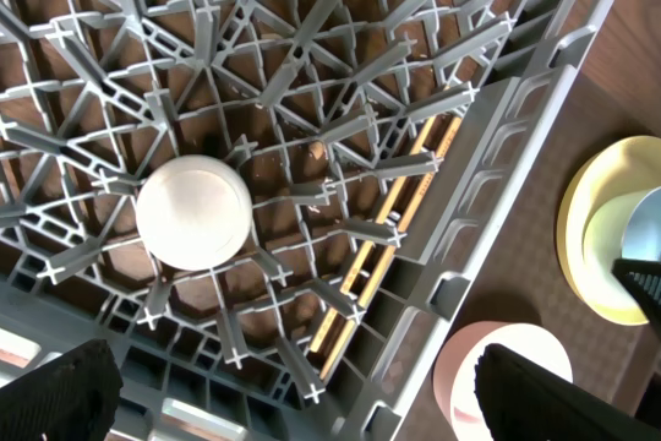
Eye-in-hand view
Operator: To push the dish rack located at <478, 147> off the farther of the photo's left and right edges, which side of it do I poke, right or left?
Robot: Right
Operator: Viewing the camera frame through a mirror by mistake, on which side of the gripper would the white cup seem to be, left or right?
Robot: Right
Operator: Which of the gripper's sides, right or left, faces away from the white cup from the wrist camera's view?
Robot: Right
